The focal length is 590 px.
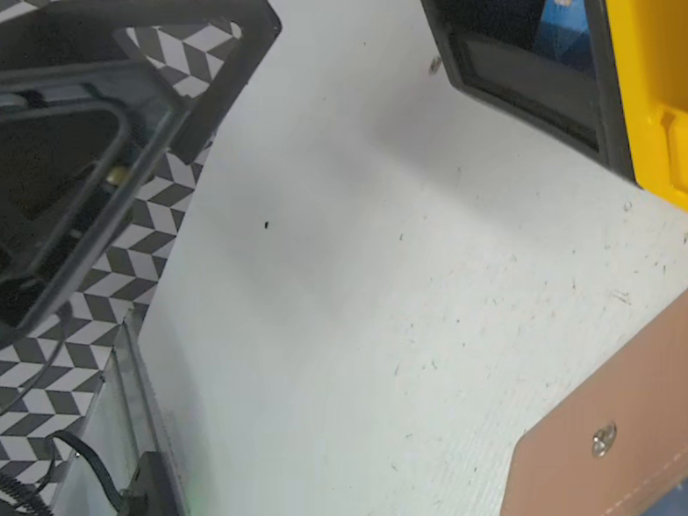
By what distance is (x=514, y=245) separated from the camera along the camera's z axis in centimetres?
23.6

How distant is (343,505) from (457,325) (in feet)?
0.35

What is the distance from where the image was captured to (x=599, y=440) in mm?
135

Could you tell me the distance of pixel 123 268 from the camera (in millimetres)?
680

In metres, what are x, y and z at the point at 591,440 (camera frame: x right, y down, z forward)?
(0.062, 0.045, 0.141)

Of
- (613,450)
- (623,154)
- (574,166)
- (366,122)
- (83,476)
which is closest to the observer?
(613,450)

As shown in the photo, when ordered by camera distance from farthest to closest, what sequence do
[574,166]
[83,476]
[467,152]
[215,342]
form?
[83,476]
[215,342]
[467,152]
[574,166]

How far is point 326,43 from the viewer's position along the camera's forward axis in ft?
1.46

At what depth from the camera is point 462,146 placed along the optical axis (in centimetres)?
28.3

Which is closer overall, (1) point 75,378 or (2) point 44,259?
(2) point 44,259

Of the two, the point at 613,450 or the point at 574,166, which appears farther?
the point at 574,166

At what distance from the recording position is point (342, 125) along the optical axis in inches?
15.55

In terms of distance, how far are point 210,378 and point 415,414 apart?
0.780 ft

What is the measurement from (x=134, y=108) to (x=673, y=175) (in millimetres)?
149

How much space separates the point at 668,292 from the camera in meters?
0.17

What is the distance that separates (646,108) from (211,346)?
400 millimetres

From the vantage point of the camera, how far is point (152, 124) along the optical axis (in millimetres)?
196

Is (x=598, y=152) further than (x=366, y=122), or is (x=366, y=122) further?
(x=366, y=122)

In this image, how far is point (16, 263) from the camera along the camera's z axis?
0.22m

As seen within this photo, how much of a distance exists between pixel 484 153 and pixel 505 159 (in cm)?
1.7

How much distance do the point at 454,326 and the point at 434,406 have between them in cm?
3.3

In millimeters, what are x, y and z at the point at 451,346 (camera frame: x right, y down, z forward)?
(47, 36, 258)

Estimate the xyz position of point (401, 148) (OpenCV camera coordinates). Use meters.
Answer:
(0.033, -0.055, 0.329)
